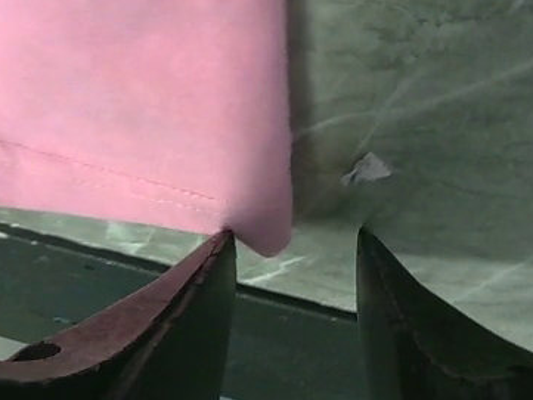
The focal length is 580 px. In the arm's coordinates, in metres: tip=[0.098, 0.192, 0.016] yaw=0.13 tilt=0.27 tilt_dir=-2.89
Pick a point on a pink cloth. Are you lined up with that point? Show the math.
Pink cloth: pixel (58, 16)
Spot straight below the gripper: (295, 241)
Error right in the image ≈ -0.042 m
Error up in the image ≈ 0.063 m
Image right, in the arm's axes = (cos(yaw), sin(yaw)) = (cos(0.13), sin(0.13)) = (0.992, 0.130)
Image up, in the arm's axes = (-sin(yaw), cos(yaw)) = (-0.130, 0.992)
Move = error right × image right + error up × image up = -0.042 × (0.992, 0.130) + 0.063 × (-0.130, 0.992) = (-0.050, 0.057) m
Target = tip + move = (0.098, 0.192) + (-0.050, 0.057) = (0.048, 0.249) m
Length of the move = √((-0.050)² + 0.057²) = 0.076 m
Lined up (within 0.02 m)? 0.076 ≥ 0.02, so no
